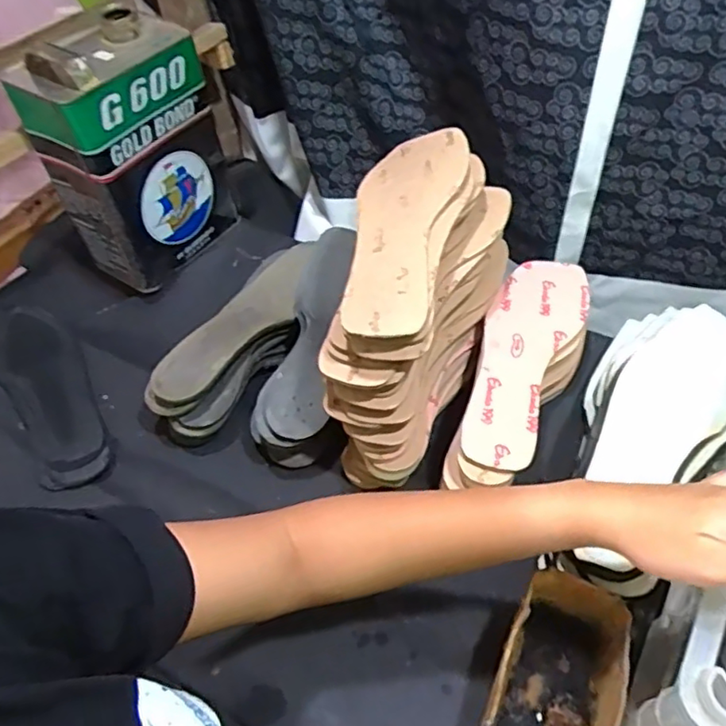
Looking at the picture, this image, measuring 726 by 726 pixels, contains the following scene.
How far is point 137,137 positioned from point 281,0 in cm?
24.5

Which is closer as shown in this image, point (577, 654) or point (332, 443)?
point (577, 654)

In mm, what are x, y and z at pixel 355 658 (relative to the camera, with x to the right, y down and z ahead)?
(-5, 218, 458)

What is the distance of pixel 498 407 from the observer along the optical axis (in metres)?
0.514

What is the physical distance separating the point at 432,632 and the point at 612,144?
0.519m

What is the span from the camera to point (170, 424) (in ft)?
1.824

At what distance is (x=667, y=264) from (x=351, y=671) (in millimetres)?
577

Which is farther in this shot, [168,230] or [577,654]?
[168,230]

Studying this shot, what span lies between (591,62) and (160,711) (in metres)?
0.627

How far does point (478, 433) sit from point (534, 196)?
336mm

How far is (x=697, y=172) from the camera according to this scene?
64.6 cm

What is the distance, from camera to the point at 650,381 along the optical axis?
51.7 centimetres

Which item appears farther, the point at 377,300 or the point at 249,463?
the point at 249,463

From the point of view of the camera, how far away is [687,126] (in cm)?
61.5

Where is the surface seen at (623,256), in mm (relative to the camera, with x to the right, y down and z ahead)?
(318, -129, 735)

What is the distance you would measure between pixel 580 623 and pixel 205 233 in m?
0.562

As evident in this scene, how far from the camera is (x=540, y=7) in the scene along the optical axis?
56.6 cm

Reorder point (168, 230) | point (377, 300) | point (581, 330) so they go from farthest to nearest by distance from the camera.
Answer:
point (168, 230), point (581, 330), point (377, 300)

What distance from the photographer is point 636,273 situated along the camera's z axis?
745mm

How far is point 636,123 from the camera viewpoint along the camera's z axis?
0.624m

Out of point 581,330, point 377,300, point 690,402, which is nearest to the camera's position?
point 377,300

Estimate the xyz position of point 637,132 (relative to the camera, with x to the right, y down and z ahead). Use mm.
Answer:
(288, -243, 630)

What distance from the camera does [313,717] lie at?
0.433 metres
